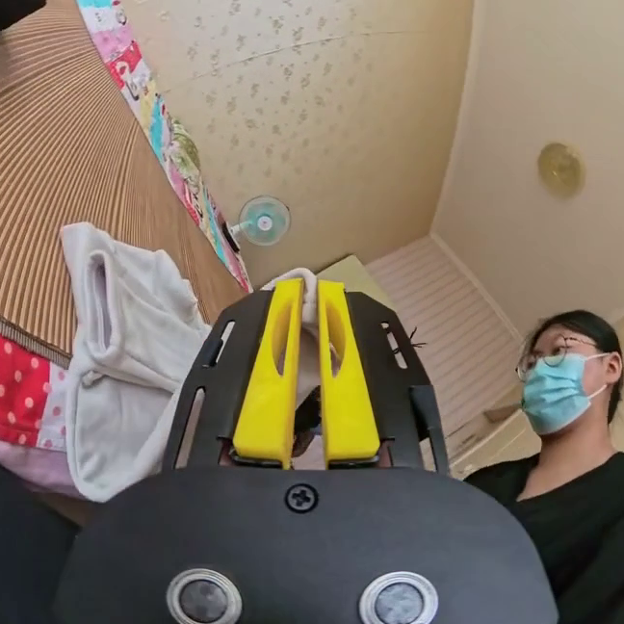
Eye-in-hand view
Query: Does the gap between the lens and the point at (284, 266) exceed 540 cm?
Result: no
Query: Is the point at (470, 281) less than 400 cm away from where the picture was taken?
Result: yes
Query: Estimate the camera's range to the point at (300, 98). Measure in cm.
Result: The estimated depth of the point at (300, 98) from the camera is 147.1 cm.
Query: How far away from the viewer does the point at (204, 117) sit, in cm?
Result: The distance between the lens and the point at (204, 117) is 133.5 cm.
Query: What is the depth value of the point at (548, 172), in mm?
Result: In camera coordinates, the point at (548, 172) has a depth of 1551 mm.
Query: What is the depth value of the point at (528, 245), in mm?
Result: The point at (528, 245) appears at a camera distance of 2152 mm.
